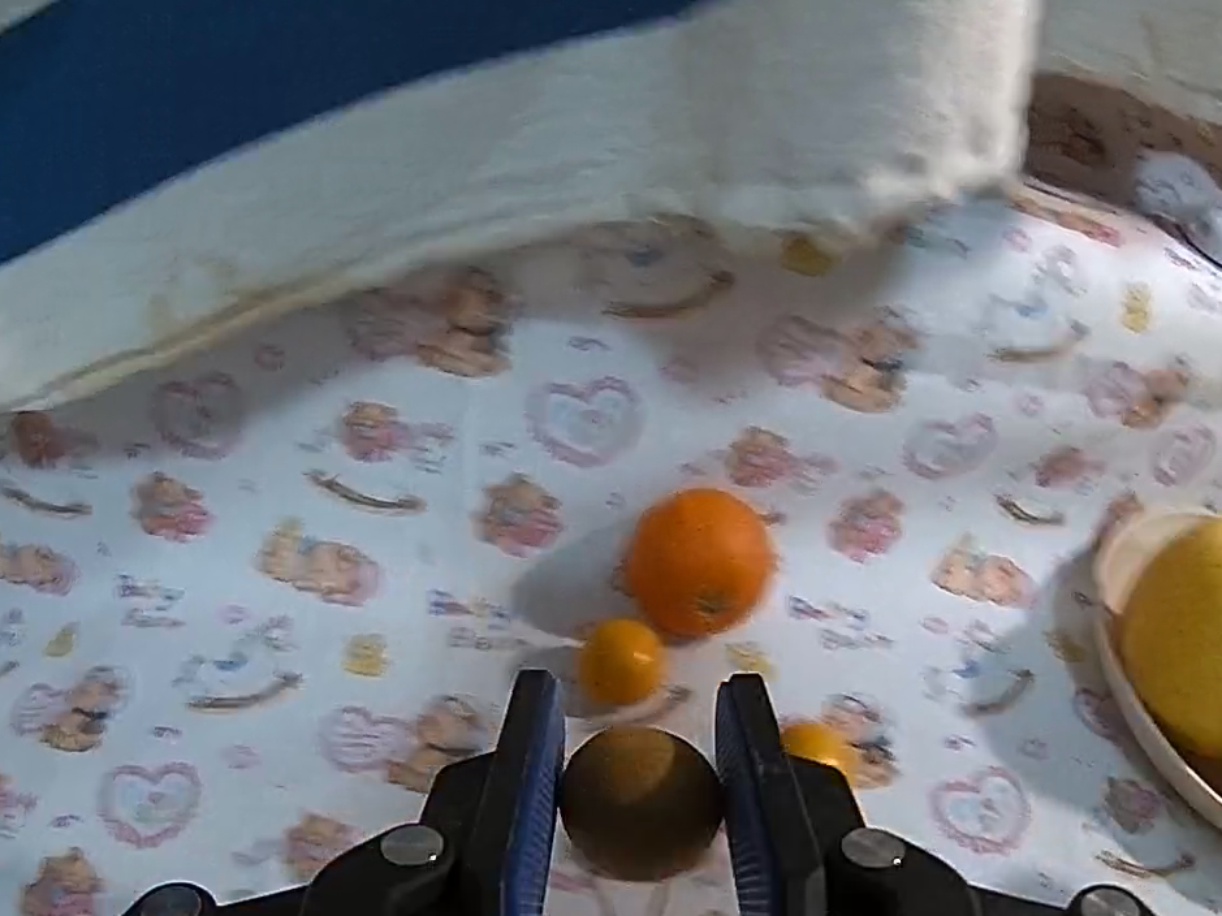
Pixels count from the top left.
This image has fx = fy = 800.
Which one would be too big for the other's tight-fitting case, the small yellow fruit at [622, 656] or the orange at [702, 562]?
the orange
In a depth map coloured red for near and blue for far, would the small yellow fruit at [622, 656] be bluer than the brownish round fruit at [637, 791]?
yes
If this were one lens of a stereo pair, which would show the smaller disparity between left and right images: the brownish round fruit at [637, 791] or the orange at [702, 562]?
the orange
